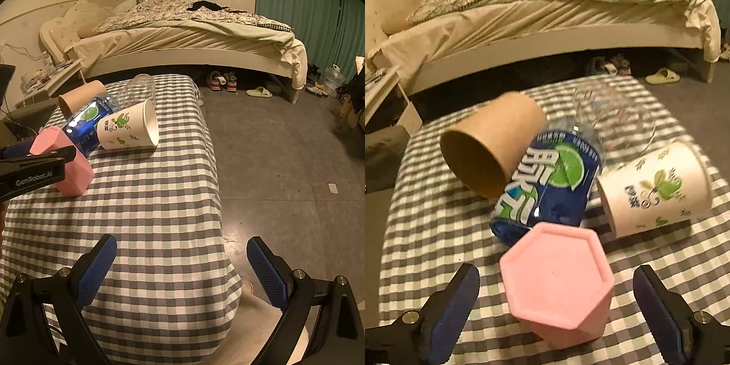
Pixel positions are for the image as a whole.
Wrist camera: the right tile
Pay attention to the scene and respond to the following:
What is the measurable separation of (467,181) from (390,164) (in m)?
0.475

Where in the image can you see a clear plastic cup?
(613,117)

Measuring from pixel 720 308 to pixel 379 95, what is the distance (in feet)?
3.962

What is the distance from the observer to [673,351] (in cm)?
6.0

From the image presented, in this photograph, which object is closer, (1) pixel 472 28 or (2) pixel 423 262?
(2) pixel 423 262

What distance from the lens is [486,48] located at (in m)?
1.060

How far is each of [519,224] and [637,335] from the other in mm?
122

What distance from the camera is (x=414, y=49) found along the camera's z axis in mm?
1005

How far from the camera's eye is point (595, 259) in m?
0.103

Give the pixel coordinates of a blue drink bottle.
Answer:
(549, 181)

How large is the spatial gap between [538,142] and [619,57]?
136.0 cm

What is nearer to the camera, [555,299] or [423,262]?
[555,299]

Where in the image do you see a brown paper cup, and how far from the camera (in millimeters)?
(493, 145), 197 millimeters

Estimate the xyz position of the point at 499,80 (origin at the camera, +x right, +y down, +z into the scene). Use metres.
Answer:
(-0.319, -0.689, 1.535)

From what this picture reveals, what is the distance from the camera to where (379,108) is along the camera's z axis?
942mm

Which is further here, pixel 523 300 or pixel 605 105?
pixel 605 105

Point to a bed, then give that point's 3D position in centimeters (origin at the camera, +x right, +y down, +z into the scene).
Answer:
[557, 21], at (4.0, -78.8, 101.1)

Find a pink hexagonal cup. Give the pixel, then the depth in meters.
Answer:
(559,281), 0.099 meters

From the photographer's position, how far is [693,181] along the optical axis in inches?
6.22

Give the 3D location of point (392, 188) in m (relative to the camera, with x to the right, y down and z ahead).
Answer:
(-0.467, 0.008, 0.634)

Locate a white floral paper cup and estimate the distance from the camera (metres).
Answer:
[657, 189], 0.164 metres

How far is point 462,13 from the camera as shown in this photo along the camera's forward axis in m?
0.952

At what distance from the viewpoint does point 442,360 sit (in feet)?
0.204
